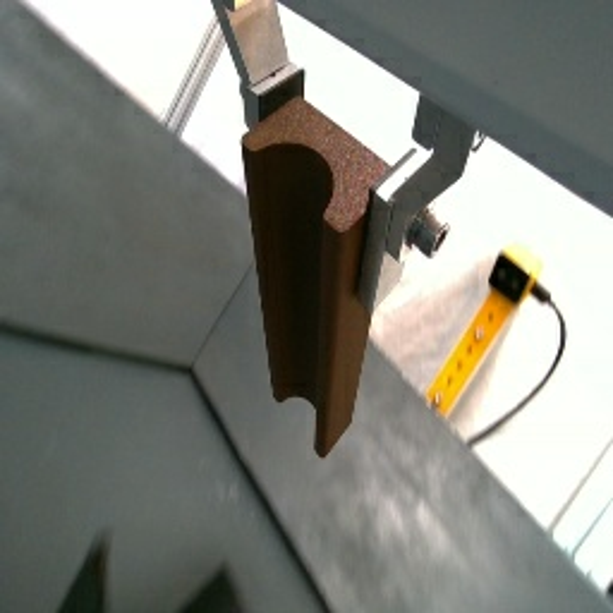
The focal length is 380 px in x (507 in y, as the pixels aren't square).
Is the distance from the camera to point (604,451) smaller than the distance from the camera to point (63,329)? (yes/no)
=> No.
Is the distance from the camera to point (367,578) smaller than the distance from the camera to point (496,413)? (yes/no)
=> Yes.
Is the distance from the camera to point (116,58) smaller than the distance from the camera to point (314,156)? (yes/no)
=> No.
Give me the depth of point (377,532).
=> About 34.6 cm.
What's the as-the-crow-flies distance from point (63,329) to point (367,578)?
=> About 30.9 cm.
